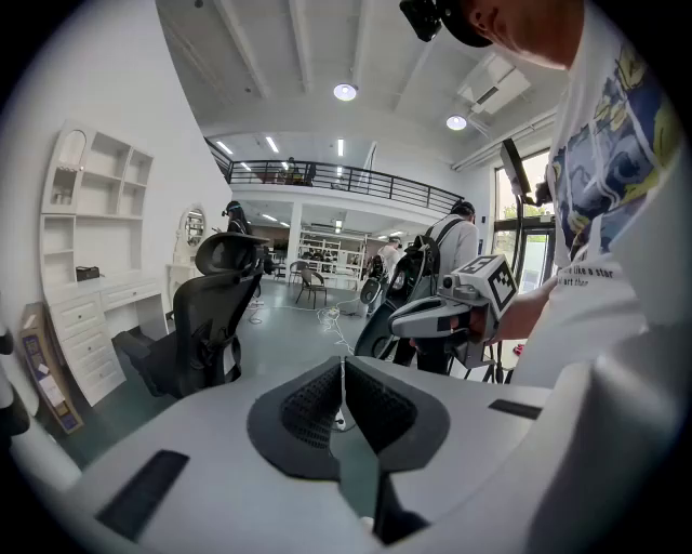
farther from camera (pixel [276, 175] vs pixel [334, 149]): Pixel [334, 149].
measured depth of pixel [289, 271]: 4.53 m.
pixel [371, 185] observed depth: 4.60 m.
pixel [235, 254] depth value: 0.53 m.
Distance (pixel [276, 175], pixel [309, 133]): 2.21 m.
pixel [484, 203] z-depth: 3.69 m.
